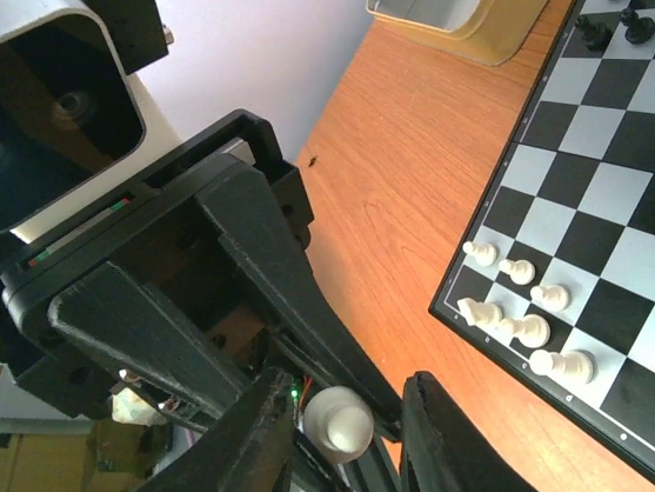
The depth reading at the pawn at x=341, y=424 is 9.2 centimeters.
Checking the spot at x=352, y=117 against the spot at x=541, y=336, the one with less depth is the spot at x=541, y=336.
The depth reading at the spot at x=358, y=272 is 46.6 centimeters.
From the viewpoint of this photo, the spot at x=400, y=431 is 10.4 centimeters away.
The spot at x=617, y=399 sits 22.9 centimeters from the camera.
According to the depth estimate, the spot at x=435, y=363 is 35.6 centimeters from the camera.
